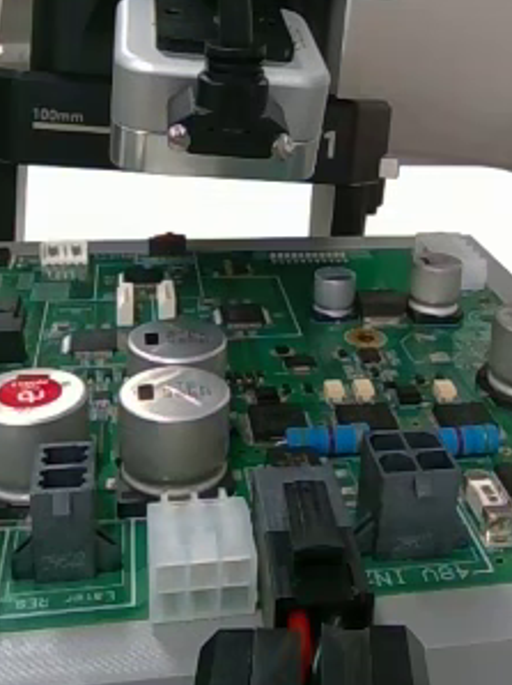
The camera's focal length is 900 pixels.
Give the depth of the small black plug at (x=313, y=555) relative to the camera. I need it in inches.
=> 4.7 in
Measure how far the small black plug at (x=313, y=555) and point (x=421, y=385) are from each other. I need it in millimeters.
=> 75 mm
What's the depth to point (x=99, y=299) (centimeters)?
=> 22.1 cm
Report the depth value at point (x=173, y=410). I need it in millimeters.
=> 146 mm
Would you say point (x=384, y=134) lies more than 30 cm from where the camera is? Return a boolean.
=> False
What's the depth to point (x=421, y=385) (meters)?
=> 0.186 m
